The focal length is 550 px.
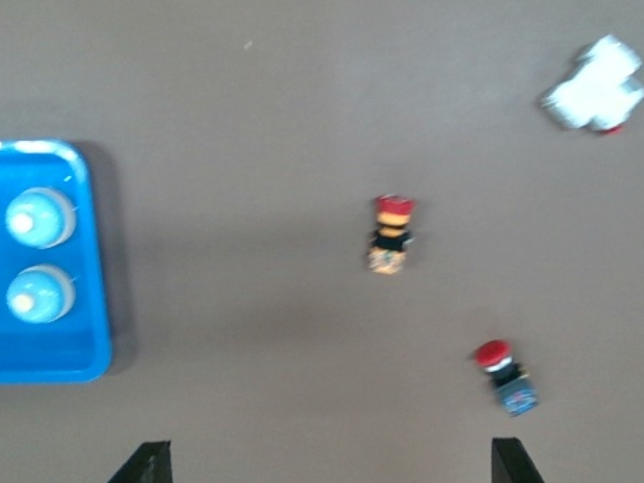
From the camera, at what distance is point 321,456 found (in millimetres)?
634

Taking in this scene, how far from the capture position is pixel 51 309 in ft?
1.984

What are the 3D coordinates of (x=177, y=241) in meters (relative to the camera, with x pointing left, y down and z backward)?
(0.156, 0.000, -0.610)

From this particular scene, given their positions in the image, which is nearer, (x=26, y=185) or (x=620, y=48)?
(x=620, y=48)

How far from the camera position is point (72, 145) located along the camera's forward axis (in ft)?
1.984

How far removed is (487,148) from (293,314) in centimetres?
27.4

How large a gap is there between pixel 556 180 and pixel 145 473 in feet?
1.690

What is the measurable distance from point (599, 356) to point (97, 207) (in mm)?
575

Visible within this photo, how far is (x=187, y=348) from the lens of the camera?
631 mm

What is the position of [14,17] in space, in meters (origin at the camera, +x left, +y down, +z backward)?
(0.315, -0.230, -0.588)

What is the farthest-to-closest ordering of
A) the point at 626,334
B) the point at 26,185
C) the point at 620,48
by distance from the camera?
the point at 26,185 → the point at 626,334 → the point at 620,48

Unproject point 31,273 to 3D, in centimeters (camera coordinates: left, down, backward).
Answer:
(31.0, 3.5, -60.8)

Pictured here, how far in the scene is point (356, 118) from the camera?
562mm

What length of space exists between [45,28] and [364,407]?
1.732ft

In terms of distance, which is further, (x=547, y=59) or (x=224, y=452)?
(x=224, y=452)

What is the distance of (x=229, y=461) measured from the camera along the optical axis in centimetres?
65.0

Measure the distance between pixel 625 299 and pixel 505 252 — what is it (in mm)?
140

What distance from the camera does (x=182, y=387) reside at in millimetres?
641

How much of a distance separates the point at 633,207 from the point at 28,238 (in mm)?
632

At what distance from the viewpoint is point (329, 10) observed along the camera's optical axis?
547 millimetres

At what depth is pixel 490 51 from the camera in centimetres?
53.3

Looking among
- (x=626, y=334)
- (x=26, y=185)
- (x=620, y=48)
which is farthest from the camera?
(x=26, y=185)
